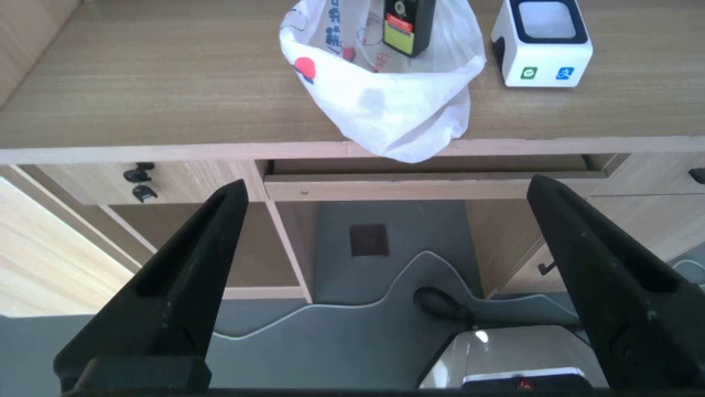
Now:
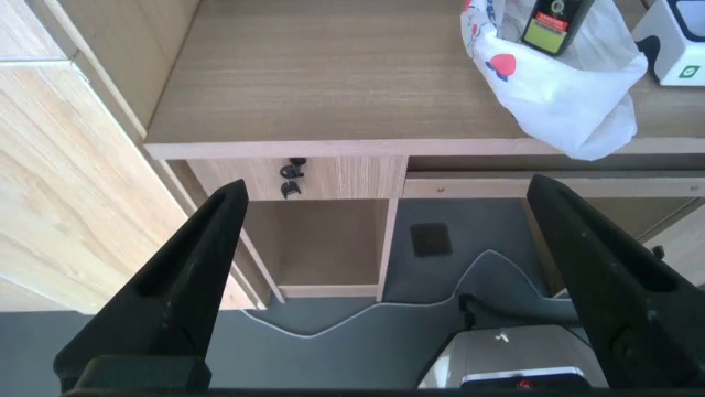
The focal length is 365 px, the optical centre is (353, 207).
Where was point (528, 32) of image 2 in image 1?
[386, 33]
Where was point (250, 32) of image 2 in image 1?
[118, 37]
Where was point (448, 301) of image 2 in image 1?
[382, 302]
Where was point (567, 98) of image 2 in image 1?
[368, 101]
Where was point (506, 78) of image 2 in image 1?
[312, 81]
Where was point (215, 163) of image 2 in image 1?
[66, 168]
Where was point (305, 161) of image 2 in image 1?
[154, 165]
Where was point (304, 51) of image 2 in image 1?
[165, 56]
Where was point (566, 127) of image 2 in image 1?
[371, 129]
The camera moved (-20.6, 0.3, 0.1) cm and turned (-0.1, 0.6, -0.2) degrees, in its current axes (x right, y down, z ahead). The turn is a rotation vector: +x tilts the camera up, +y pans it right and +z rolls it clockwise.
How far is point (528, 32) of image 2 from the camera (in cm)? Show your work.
Same point in image 1: (386, 33)
Lens distortion: small
Corrected for the turn = (386, 33) rotated by (0.1, -0.6, 0.2) degrees = (383, 32)
Parallax in x = 383 − 528 = -145 px
Pixels from centre = 383 − 353 = 30 px
Depth = (focal length × move right − pixels from centre × move ahead) ÷ parallax = (365 × (-20.6) − 30 × 0.1) ÷ (-145) = (-7519 − 3) ÷ (-145) = -7522 ÷ (-145) = 51.9 cm
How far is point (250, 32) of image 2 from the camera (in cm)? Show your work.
Same point in image 1: (118, 37)
Lens distortion: small
Corrected for the turn = (118, 37) rotated by (0.1, -0.6, 0.2) degrees = (113, 34)
Parallax in x = 113 − 250 = -137 px
Pixels from centre = 113 − 353 = -240 px
Depth = (focal length × move right − pixels from centre × move ahead) ÷ parallax = (365 × (-20.6) − (-240) × 0.1) ÷ (-137) = (-7519 − (-24)) ÷ (-137) = -7495 ÷ (-137) = 54.7 cm
